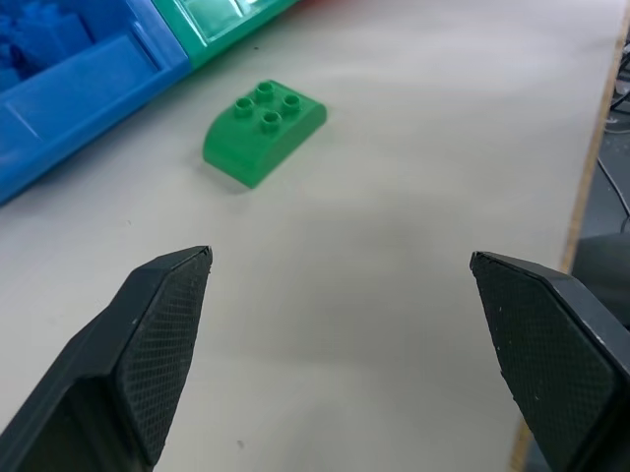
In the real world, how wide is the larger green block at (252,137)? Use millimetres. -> 34 mm
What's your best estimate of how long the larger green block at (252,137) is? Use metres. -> 0.052 m
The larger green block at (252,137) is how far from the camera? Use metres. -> 0.173 m
